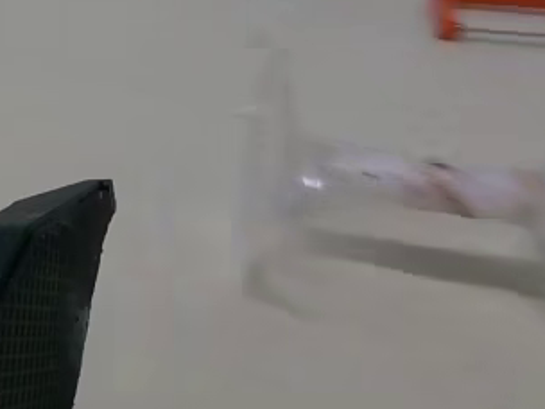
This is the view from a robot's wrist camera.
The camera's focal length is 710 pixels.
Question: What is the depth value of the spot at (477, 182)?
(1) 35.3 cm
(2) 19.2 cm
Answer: (2) 19.2 cm

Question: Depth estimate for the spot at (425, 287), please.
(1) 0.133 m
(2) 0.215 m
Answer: (2) 0.215 m

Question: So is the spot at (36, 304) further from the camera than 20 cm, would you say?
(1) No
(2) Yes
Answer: (1) No

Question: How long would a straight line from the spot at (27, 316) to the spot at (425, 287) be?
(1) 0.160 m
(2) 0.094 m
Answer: (1) 0.160 m

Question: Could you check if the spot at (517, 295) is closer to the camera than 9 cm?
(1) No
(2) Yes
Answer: (1) No

